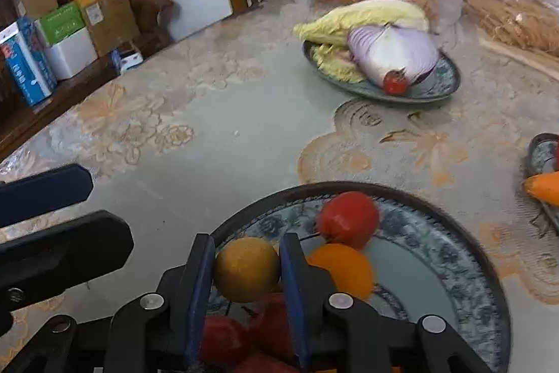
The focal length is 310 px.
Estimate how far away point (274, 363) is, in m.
0.102
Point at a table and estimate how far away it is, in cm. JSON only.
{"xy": [167, 147], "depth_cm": 24.4}
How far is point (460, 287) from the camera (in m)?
0.130
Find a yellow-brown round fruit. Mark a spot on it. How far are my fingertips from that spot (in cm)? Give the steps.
Where the fingertips would meet: at (251, 248), depth ≈ 12.9 cm
Yellow-brown round fruit: at (245, 268), depth ≈ 11.1 cm
Forward = object depth - fingertip depth = 11.1 - 12.9 = -1.8 cm
Right of the fingertips ≈ -0.2 cm
Down from the fingertips ≈ 0.3 cm
Total distance = √(forward² + right² + down²) = √((-1.8)² + (-0.2)² + 0.3²) = 1.8 cm
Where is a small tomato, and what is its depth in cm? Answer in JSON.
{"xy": [396, 83], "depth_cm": 22.9}
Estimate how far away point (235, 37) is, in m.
0.389
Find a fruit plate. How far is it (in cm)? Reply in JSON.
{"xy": [439, 243], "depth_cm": 14.9}
